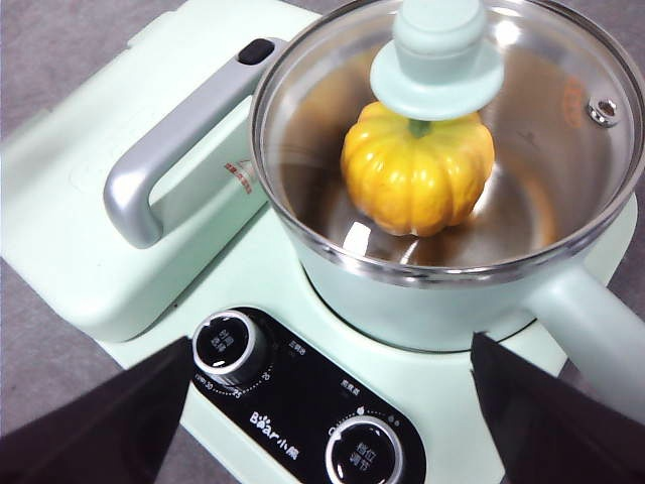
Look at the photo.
**Question:** Which is nearer in depth, the surface at (17, 412) or the yellow-orange pumpkin at (418, 166)?
**Answer:** yellow-orange pumpkin at (418, 166)

**Question:** Does the camera see the surface at (162, 225) from a shorter distance than the surface at (533, 40)? Return a boolean.
**Answer:** False

**Question:** If I'm looking through this camera, how far away is the surface at (513, 155)? (in cm)
**Answer:** 23.6

**Question:** The surface at (233, 20) vs the surface at (292, 287), which is nearer the lens?
**Answer:** surface at (292, 287)

**Question:** Judging from the image, how far is the yellow-orange pumpkin at (418, 166) from the surface at (233, 20)? (in cm)
**Answer:** 20.2

